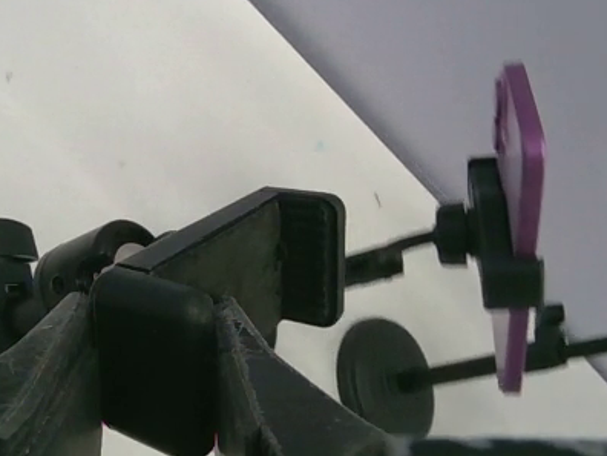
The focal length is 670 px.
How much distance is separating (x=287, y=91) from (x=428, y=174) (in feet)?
0.676

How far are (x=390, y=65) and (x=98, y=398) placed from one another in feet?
1.838

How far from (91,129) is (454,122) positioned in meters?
0.379

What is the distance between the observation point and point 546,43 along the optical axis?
593 millimetres

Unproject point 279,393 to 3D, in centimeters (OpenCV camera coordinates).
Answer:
(-0.4, 2.2, 8.9)

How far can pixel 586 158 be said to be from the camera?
0.676 meters

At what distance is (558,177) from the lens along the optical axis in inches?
27.59

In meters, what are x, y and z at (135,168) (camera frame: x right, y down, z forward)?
(-0.115, -0.041, 0.440)

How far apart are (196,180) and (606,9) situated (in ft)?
1.130

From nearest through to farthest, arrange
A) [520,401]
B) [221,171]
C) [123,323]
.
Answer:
[123,323] < [221,171] < [520,401]

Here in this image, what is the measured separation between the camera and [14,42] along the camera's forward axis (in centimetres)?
39.4

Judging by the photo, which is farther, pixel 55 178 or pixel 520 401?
pixel 520 401

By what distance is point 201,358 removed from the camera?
0.117 meters

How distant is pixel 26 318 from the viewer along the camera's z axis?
0.185 m

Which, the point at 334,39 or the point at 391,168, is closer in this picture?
the point at 334,39

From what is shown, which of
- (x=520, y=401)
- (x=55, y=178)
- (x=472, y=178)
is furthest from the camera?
(x=520, y=401)

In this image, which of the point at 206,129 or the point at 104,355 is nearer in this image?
the point at 104,355

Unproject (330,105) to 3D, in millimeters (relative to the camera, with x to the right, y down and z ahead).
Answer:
(22, -116, 644)

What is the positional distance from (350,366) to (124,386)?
422 mm

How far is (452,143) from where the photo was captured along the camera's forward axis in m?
0.695

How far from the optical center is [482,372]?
0.511 metres

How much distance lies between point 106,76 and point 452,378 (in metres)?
0.340

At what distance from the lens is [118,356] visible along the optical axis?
0.122 metres
